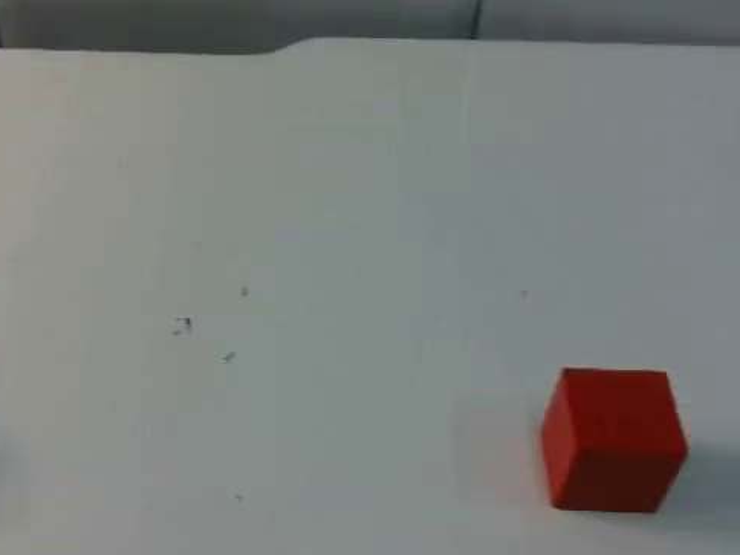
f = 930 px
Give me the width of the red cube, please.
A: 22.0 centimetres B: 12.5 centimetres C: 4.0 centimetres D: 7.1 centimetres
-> D
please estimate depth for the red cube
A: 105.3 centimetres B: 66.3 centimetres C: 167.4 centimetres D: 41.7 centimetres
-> D
